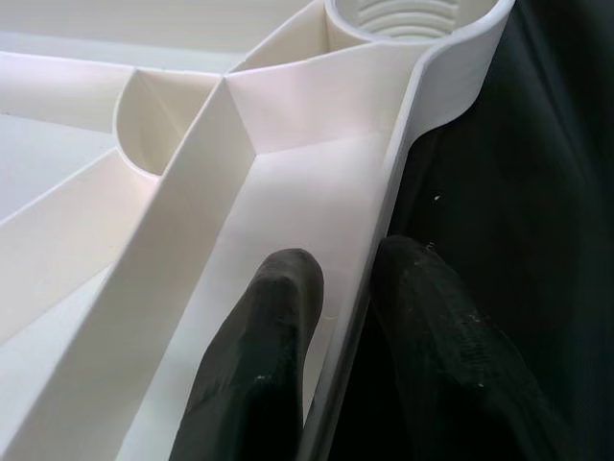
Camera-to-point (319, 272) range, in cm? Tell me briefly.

9.2 centimeters or so.

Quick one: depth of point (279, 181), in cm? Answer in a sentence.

It's 16.0 centimeters away.

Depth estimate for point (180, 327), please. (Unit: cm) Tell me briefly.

Somewhere near 13.4 centimeters.

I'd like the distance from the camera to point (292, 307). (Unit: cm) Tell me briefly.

Roughly 6.7 centimeters.

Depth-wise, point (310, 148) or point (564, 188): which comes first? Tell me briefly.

Point (564, 188), by the look of it.

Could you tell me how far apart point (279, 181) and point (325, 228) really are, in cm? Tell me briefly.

Around 3.3 centimeters.

